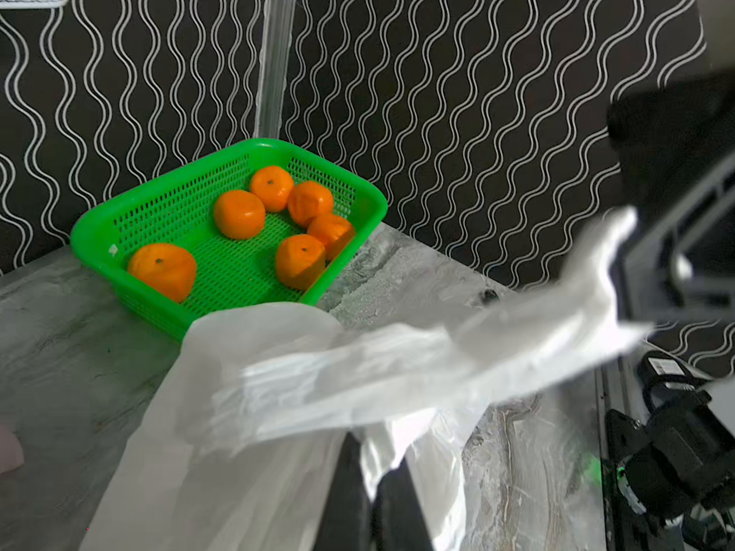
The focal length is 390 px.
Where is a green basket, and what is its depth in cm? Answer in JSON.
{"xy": [164, 211], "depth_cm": 52.0}
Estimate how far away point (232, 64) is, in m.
0.701
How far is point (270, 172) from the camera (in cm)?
65.5
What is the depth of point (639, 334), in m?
0.083
